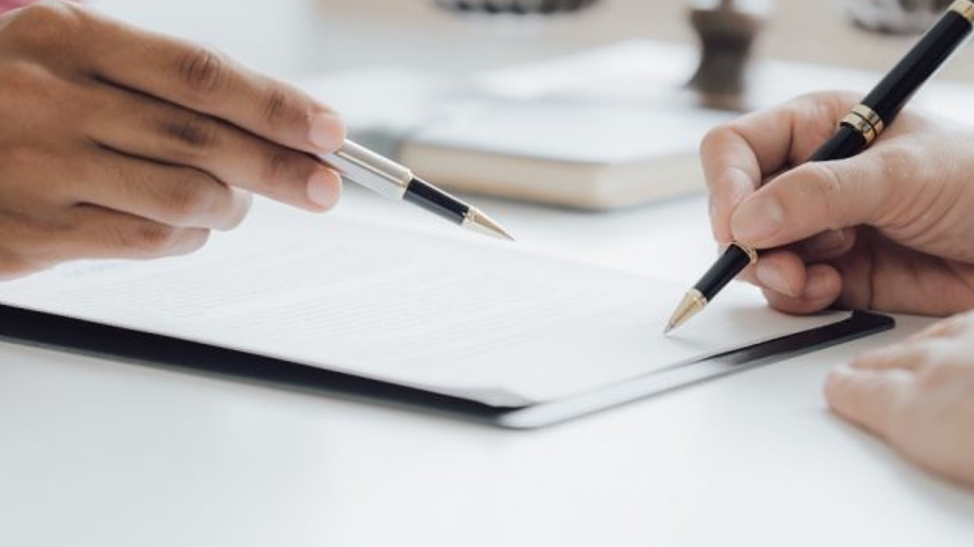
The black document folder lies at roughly 82.5 centimeters from the camera.
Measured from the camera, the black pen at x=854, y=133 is 91.0 centimeters away.
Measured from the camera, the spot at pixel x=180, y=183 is 82.4 centimeters away.
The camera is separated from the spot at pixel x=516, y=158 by 105.0 centimeters.
